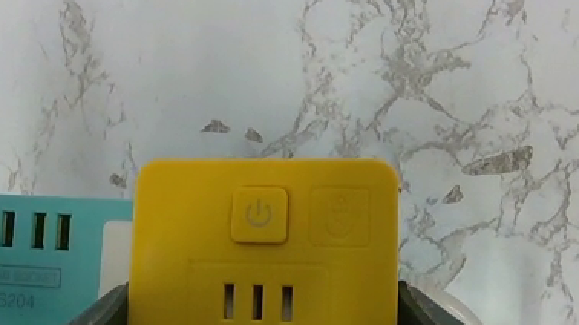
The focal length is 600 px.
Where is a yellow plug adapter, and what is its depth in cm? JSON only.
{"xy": [264, 269], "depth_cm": 12.8}
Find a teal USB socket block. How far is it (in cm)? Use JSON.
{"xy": [32, 261], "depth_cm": 20.6}
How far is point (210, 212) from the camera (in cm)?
13.1
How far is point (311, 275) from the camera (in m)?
0.13
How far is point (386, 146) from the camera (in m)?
0.25
